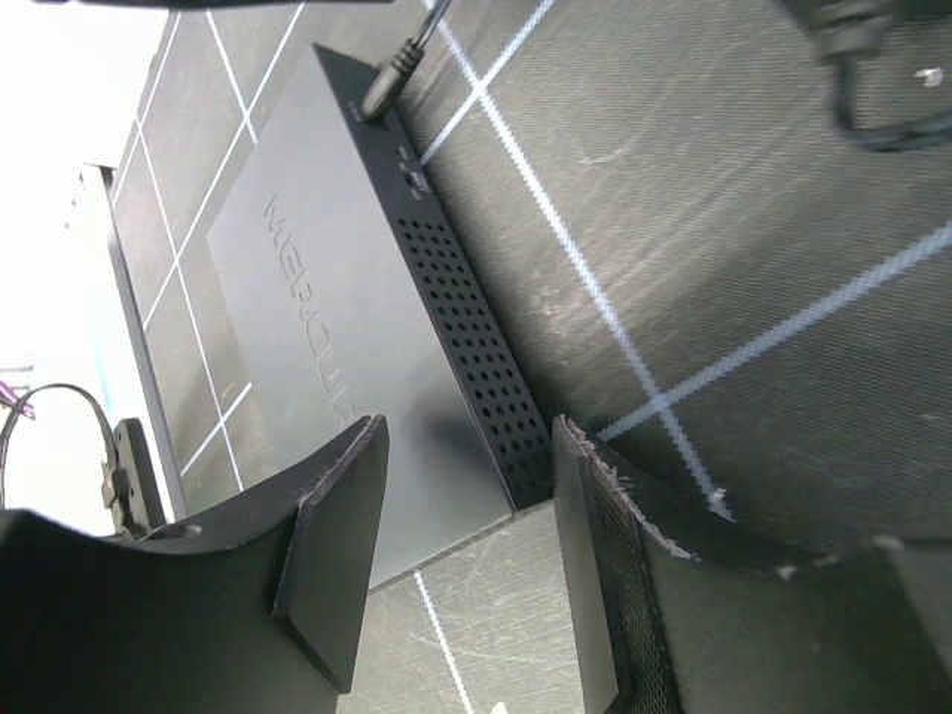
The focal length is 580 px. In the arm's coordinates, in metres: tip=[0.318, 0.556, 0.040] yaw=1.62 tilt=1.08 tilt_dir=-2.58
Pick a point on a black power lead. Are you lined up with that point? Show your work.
Black power lead: at (397, 70)
Spot straight below the gripper: (467, 426)
Error right in the picture ≈ -0.029 m
Error up in the picture ≈ 0.102 m
Picture right, in the arm's axes = (cos(yaw), sin(yaw)) = (cos(1.62), sin(1.62)) = (-0.049, 0.999)
Picture up, in the arm's axes = (-sin(yaw), cos(yaw)) = (-0.999, -0.049)
Move = error right × picture right + error up × picture up = -0.029 × (-0.049, 0.999) + 0.102 × (-0.999, -0.049) = (-0.100, -0.034) m
Target = tip + move = (0.318, 0.556) + (-0.100, -0.034) = (0.218, 0.522) m
Distance to move = √((-0.100)² + (-0.034)²) = 0.106 m
Lined up (within 0.02 m)? 0.106 ≥ 0.02, so no
